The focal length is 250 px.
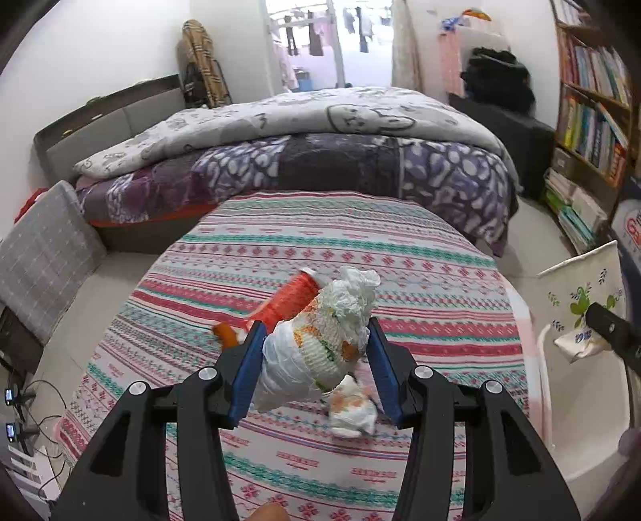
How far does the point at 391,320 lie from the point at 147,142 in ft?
5.221

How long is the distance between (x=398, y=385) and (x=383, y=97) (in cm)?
124.5

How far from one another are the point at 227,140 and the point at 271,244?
440 millimetres

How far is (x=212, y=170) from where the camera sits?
1.848ft

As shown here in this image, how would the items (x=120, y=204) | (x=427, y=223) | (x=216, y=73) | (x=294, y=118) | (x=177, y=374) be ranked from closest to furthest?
(x=177, y=374), (x=427, y=223), (x=294, y=118), (x=120, y=204), (x=216, y=73)

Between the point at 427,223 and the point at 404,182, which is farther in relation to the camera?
the point at 404,182

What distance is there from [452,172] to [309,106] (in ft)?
1.276

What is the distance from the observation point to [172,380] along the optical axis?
0.239m

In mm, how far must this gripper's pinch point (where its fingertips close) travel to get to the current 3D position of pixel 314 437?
136

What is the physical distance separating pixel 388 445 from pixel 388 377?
16.1 cm

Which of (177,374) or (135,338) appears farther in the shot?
(135,338)

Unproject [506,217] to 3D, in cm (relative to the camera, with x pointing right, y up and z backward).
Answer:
(43.3, 10.9, -42.8)

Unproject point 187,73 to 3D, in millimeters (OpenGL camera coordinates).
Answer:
(-1242, 1850, -1595)

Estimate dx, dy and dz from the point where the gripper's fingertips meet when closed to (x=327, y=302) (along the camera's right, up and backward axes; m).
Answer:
(0.005, 0.019, 0.028)

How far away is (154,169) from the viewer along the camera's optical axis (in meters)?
0.663

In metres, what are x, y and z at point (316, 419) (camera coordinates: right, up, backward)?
(0.000, -0.146, -0.201)

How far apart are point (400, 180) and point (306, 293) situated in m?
0.360

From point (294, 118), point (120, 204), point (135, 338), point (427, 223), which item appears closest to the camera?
point (135, 338)

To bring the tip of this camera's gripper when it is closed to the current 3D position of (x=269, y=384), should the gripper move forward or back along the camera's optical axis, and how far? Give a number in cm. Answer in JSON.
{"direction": "back", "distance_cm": 3.2}

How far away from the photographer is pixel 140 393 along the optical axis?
57mm

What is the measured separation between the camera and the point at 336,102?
0.538 m

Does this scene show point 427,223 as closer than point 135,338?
No

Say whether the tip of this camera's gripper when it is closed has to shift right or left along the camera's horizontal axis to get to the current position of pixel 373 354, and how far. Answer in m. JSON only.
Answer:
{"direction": "right", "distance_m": 0.025}

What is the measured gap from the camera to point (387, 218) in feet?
1.342

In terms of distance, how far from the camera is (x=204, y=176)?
570 millimetres

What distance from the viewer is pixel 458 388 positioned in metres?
0.067

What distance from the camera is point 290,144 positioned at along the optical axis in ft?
1.734
